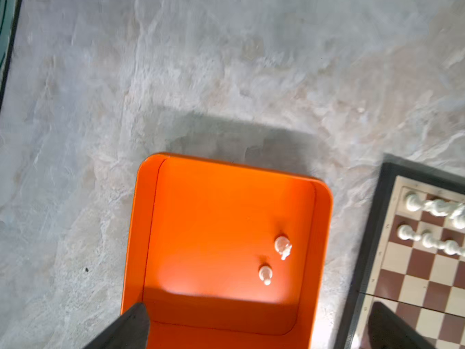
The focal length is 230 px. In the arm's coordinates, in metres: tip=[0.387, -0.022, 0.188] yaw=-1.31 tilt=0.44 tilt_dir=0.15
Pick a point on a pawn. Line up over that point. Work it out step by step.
Pawn: at (265, 273)
Where the gripper would land: (248, 222)
Offset right in the image ~ 0.019 m
Offset up in the image ~ -0.055 m
Image right, in the arm's axes = (cos(yaw), sin(yaw)) = (cos(-1.31), sin(-1.31)) = (0.258, -0.966)
Image up, in the arm's axes = (-sin(yaw), cos(yaw)) = (0.966, 0.258)
Move = offset right * image right + offset up * image up = 0.019 * (0.258, -0.966) + (-0.055) * (0.966, 0.258) = (-0.048, -0.033) m
New position = tip + move = (0.387, -0.022) + (-0.048, -0.033) = (0.339, -0.055) m
Distance to move = sqrt((-0.048)**2 + (-0.033)**2) = 0.058 m
Lined up before moving (within 0.02 m)? 0.058 >= 0.02, so no
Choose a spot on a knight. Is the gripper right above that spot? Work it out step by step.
Knight: at (282, 247)
Where the gripper would land: (248, 222)
Offset right in the image ~ 0.037 m
Offset up in the image ~ -0.023 m
Image right, in the arm's axes = (cos(yaw), sin(yaw)) = (cos(-1.31), sin(-1.31)) = (0.258, -0.966)
Image up, in the arm's axes = (-sin(yaw), cos(yaw)) = (0.966, 0.258)
Move = offset right * image right + offset up * image up = 0.037 * (0.258, -0.966) + (-0.023) * (0.966, 0.258) = (-0.013, -0.042) m
New position = tip + move = (0.387, -0.022) + (-0.013, -0.042) = (0.374, -0.064) m
Distance to move = sqrt((-0.013)**2 + (-0.042)**2) = 0.044 m
Lined up (within 0.02 m)? 0.044 >= 0.02, so no
